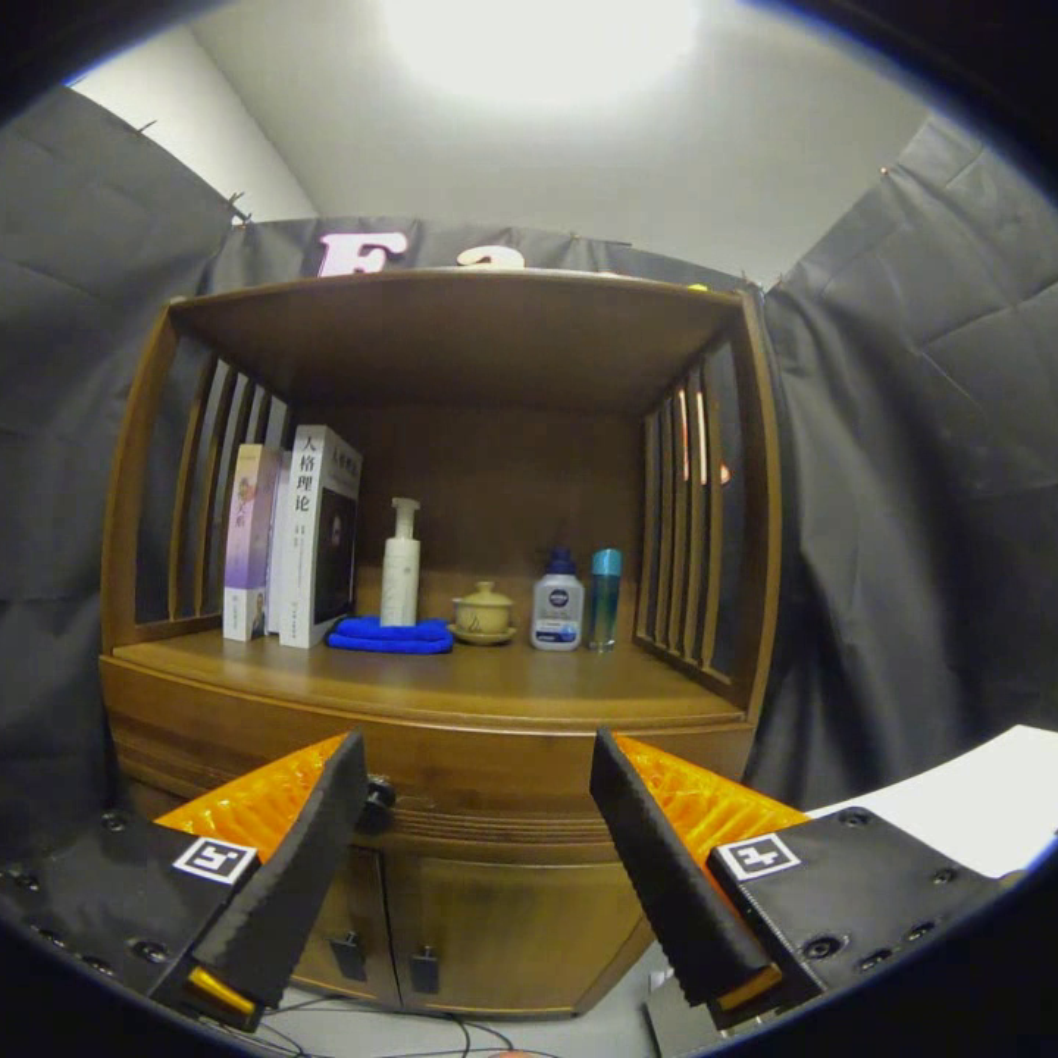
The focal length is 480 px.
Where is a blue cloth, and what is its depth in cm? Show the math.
Pixel: (375, 637)
Edge pixels: (333, 631), (452, 639)
Span in pixels = √((452 − 333)² + (639 − 631)²) = 119 px
Actual span ≈ 12.9 cm
Distance = focal length × actual span ÷ span in pixels = 480 × 12.9 ÷ 119 = 52.0 cm
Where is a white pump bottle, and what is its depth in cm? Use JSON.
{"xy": [400, 548], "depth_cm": 56.3}
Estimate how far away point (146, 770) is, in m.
0.297
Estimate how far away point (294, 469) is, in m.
0.478
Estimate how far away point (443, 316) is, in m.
0.407
